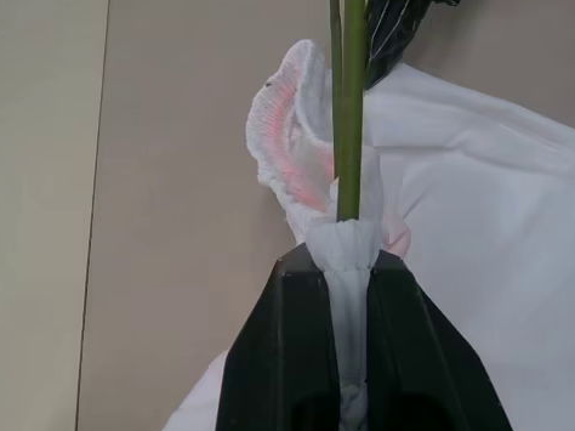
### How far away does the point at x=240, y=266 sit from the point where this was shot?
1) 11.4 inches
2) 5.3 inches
1

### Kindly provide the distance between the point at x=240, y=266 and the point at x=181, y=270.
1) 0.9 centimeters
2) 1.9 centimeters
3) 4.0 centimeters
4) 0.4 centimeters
3

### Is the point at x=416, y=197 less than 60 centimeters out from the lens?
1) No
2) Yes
2

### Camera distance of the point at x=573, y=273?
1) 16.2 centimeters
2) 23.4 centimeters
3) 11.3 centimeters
2

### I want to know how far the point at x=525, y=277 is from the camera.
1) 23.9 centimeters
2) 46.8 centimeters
1

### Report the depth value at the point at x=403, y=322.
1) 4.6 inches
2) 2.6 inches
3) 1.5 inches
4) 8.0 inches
2

